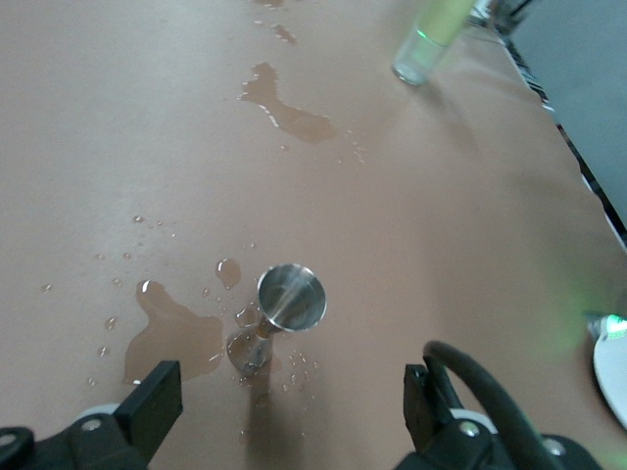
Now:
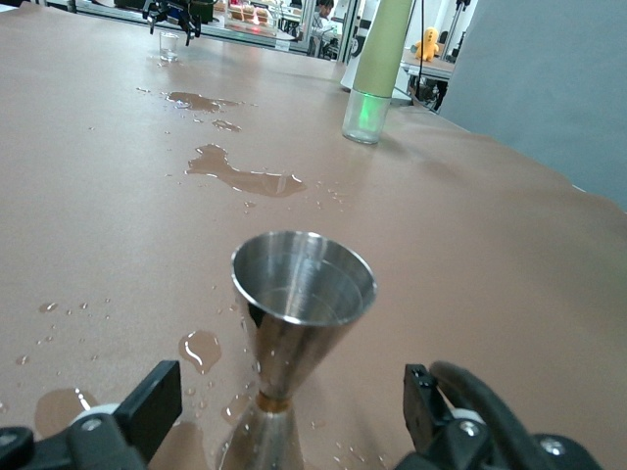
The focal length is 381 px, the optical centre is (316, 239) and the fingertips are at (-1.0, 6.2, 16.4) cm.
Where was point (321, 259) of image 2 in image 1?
[308, 282]
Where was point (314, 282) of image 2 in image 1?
[302, 291]
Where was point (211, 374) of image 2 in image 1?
[232, 291]
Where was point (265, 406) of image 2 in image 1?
[259, 333]
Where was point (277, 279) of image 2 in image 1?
[280, 281]
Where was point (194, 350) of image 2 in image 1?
[224, 271]
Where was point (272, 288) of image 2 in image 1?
[276, 285]
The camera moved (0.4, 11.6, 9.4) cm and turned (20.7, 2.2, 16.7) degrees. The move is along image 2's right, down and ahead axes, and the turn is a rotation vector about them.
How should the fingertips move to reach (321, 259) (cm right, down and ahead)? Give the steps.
Match in image 1: (308, 282)
Lens distortion: small
Corrected for the turn = (308, 282) rotated by (-20.7, -2.2, -16.7) degrees = (328, 435)
Disparity in y = 435 - 259 = 176 px
Pixels from centre = 435 - 239 = 196 px
Depth = (focal length · move down - pixels from centre · move ahead) / disparity = (381 · 11.6 - 196 · 9.4) / 176 = (4419.6 - 1842.4) / 176 = 2577.2 / 176 = 14.6 cm
Right of the camera = (x - centre x) · depth / focal length = (321 - 316) · 14.6 / 381 = 0.2 cm
Down from the camera = (y - centre y) · depth / focal length = (259 - 239) · 14.6 / 381 = 0.8 cm
From the fingertips = (right, down, depth) - fingertips = (0.2, 0.8, 14.6) - (-1.0, 6.2, 16.4) = (1.2, -5.4, -1.8) cm
Would closing now pinch that exact spot? no
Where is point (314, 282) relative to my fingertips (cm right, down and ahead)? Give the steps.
Match in image 1: (302, 291)
Lens distortion: small
Corrected for the turn = (302, 291) rotated by (-20.7, -2.2, -16.7) degrees = (324, 448)
Disparity in y = 448 - 282 = 166 px
Pixels from centre = 448 - 239 = 209 px
Depth = (focal length · move down - pixels from centre · move ahead) / disparity = (381 · 11.6 - 209 · 9.4) / 166 = (4419.6 - 1964.6) / 166 = 2455 / 166 = 14.8 cm
Right of the camera = (x - centre x) · depth / focal length = (314 - 316) · 14.8 / 381 = -0.1 cm
Down from the camera = (y - centre y) · depth / focal length = (282 - 239) · 14.8 / 381 = 1.7 cm
From the fingertips = (right, down, depth) - fingertips = (-0.1, 1.7, 14.8) - (-1.0, 6.2, 16.4) = (0.9, -4.5, -1.6) cm
Would closing now pinch that exact spot? no
